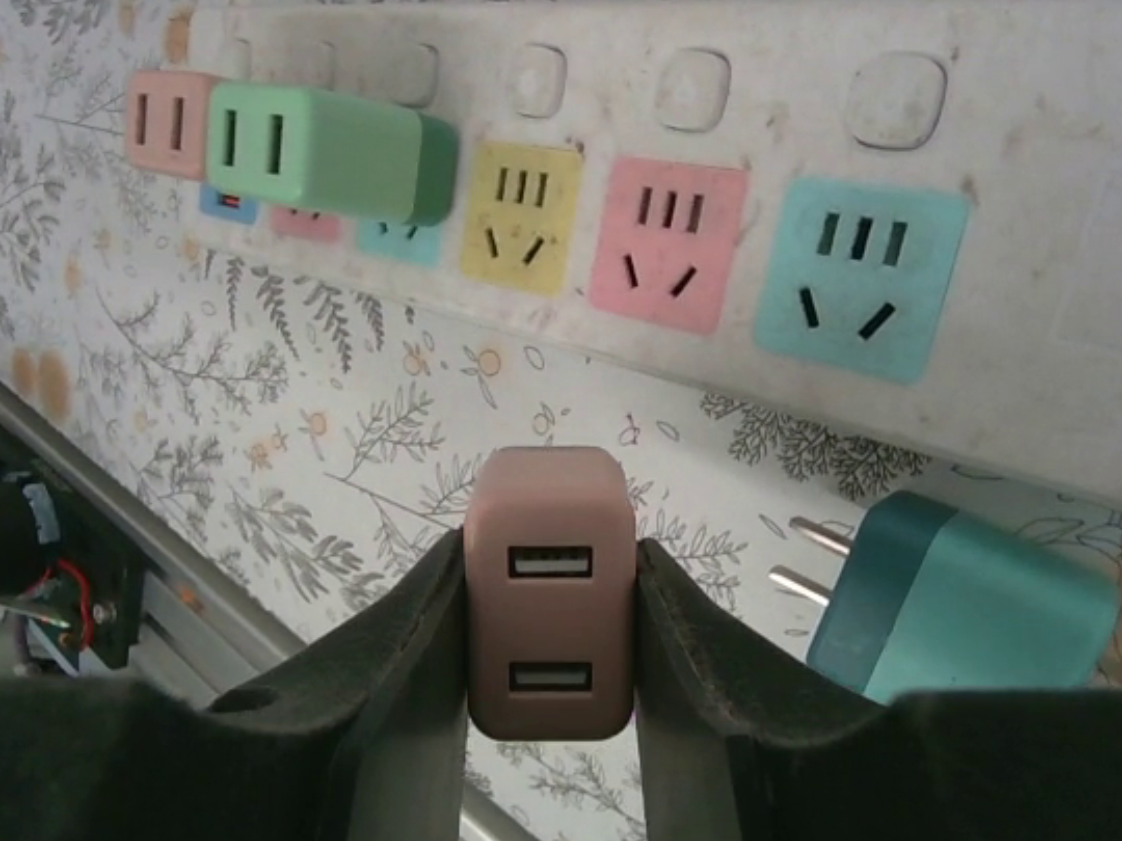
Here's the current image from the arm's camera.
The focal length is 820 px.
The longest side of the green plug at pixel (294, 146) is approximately 2.3 inches.
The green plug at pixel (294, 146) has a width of 1.0 inches.
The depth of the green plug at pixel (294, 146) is 6.9 inches.
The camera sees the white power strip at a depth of 5.9 inches.
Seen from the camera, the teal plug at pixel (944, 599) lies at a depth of 6.0 inches.
